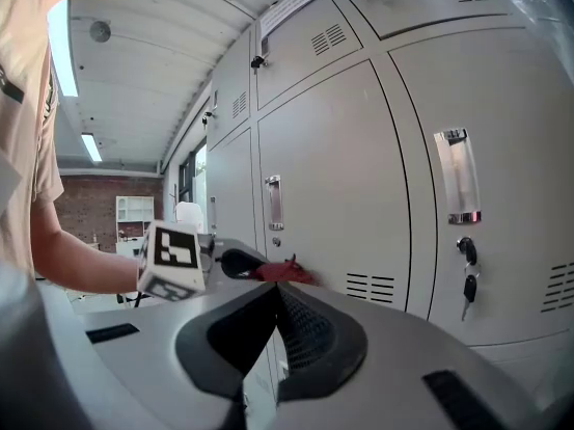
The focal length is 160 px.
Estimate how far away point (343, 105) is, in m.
0.21
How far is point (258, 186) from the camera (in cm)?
34.4
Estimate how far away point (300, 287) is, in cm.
9.8
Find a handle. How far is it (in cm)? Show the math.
Location: (273, 183)
Edges: (272, 176), (276, 229)
Span in the image = √((276 − 272)² + (229 − 176)²) = 53 px
Real span ≈ 10.8 cm
Depth = focal length × real span / span in the image = 160 × 10.8 / 53 = 32.6 cm
